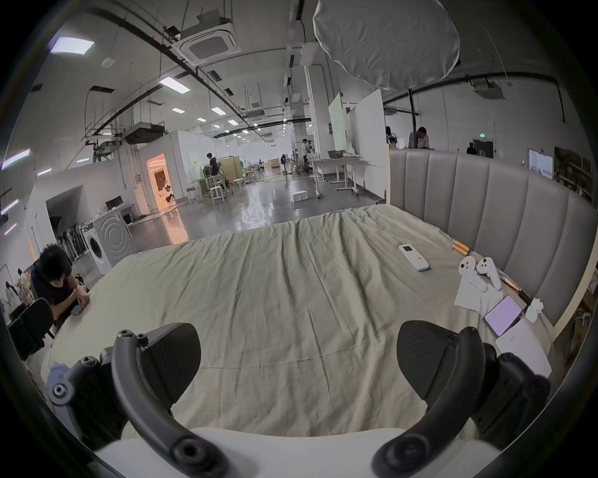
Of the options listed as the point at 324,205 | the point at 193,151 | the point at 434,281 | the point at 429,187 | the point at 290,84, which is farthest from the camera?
the point at 193,151

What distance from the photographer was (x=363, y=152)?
9.881 ft

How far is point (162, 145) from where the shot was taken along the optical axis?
15.995 ft

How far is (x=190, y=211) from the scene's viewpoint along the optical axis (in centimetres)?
428.4

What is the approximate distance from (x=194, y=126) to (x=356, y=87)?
679.5 centimetres

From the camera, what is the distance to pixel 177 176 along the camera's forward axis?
18.045 feet

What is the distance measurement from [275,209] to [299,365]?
287.1 centimetres

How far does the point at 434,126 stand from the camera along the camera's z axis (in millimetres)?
5213

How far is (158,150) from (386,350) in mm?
8227

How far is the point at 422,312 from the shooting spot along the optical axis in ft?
1.09

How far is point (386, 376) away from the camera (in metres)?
0.23

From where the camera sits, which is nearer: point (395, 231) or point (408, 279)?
point (408, 279)

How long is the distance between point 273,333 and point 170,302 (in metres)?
0.39

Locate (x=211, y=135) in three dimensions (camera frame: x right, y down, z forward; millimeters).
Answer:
(-3782, -4482, 6213)

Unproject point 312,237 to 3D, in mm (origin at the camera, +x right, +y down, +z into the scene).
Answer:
(56, -7, 764)

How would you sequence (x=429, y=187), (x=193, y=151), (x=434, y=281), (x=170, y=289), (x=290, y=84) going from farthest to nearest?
(x=193, y=151) → (x=290, y=84) → (x=429, y=187) → (x=170, y=289) → (x=434, y=281)

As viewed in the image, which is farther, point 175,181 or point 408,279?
point 175,181

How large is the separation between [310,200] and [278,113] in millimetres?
5670

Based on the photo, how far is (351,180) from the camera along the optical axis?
160.96 inches

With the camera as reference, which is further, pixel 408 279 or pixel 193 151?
pixel 193 151

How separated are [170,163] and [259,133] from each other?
3.73 metres

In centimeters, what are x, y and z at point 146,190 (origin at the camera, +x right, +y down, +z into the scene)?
(-617.3, -198.0, 521.1)

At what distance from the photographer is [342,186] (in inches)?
158.33
